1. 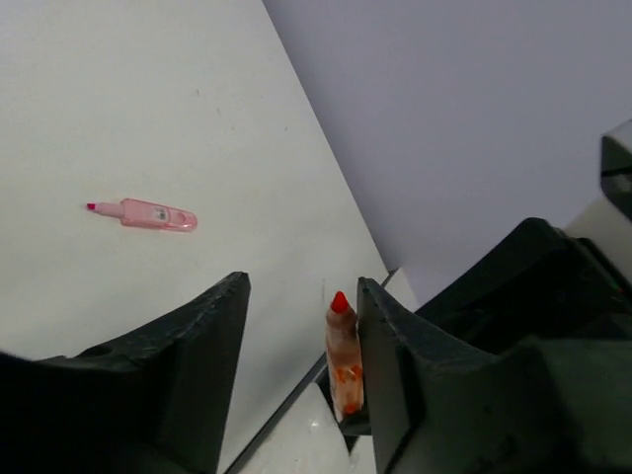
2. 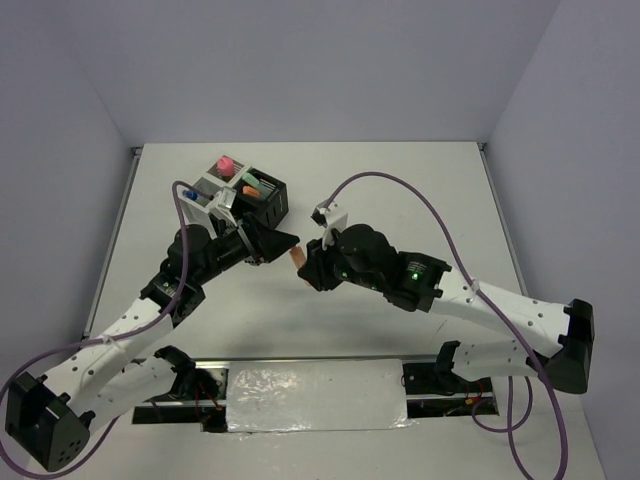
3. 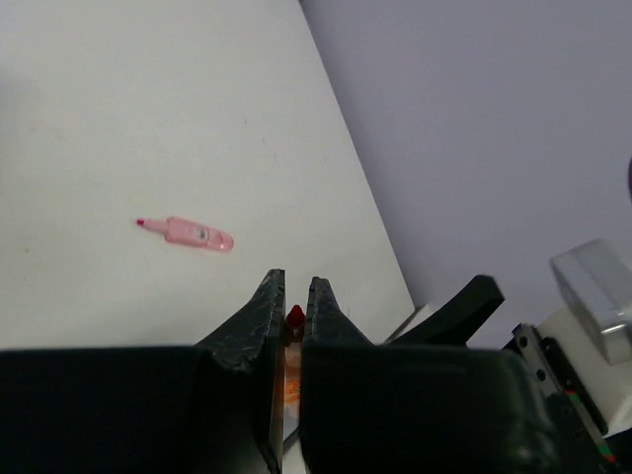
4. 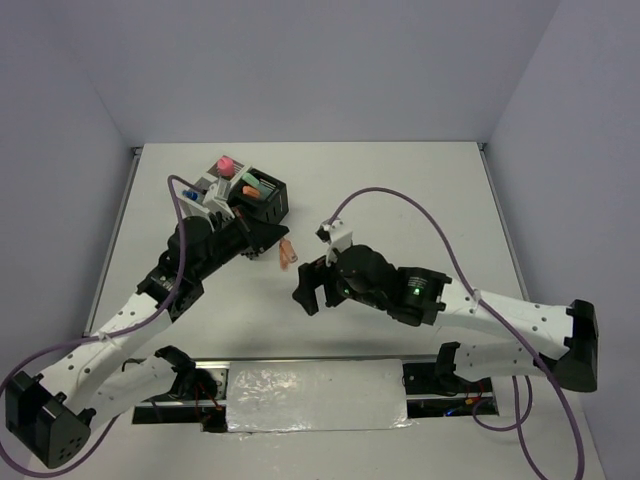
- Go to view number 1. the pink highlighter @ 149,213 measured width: 1 inch
